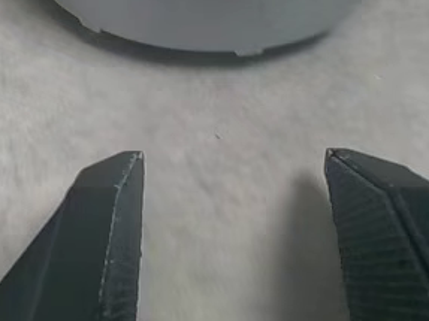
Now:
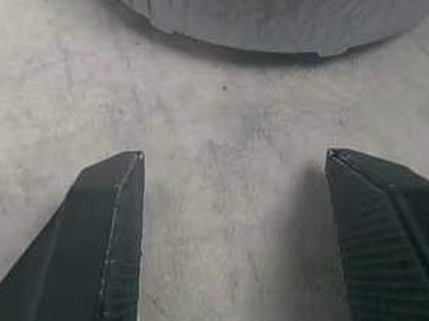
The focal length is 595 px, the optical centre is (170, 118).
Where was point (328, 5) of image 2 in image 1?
moved
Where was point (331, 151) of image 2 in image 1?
on the gripper
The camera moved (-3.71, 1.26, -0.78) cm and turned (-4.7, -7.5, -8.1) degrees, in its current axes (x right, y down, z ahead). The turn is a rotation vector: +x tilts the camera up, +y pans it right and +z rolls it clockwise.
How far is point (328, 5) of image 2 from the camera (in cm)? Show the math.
Match in image 1: it moved, so can't triangulate
Depth by eye ≈ 10.1 cm
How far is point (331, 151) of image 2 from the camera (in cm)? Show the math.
Match in image 1: it moves with the camera, so can't triangulate
Depth by eye ≈ 10.0 cm
